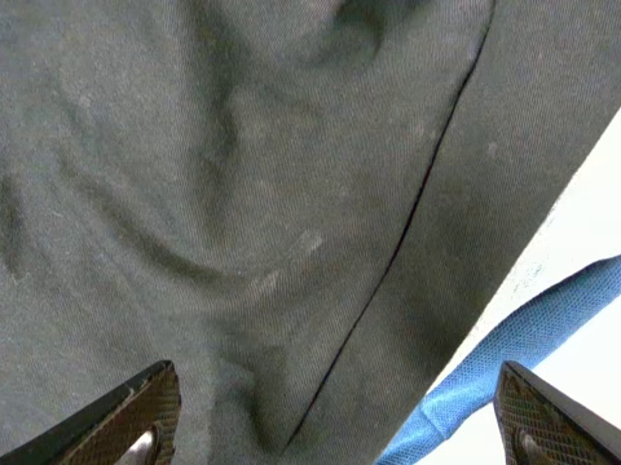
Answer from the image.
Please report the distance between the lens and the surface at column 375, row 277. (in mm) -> 117
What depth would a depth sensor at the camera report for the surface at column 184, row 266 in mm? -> 119
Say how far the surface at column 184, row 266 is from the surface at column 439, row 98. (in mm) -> 85
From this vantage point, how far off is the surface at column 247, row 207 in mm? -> 117
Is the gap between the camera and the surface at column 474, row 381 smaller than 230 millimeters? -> Yes
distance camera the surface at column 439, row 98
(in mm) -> 114
